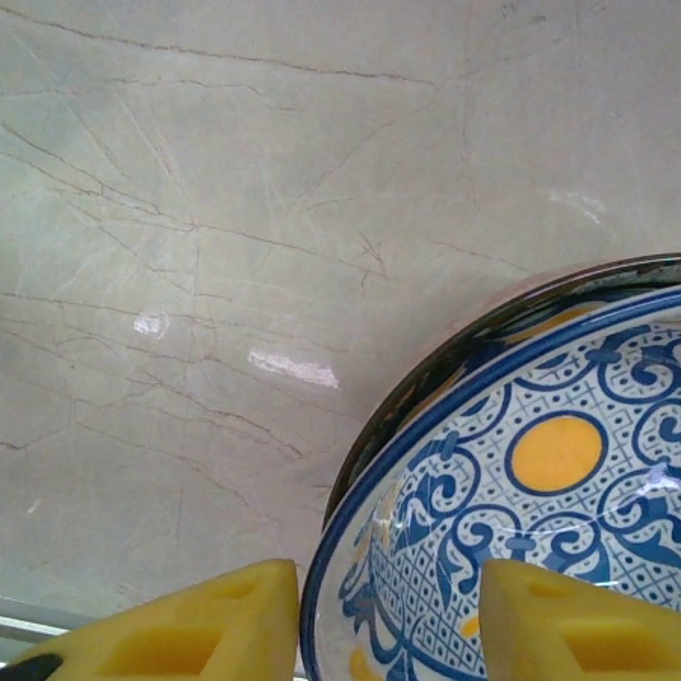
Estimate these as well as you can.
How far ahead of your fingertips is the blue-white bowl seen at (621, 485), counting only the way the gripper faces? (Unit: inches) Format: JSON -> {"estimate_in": 1.9}
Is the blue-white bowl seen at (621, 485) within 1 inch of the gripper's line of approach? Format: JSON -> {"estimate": false}
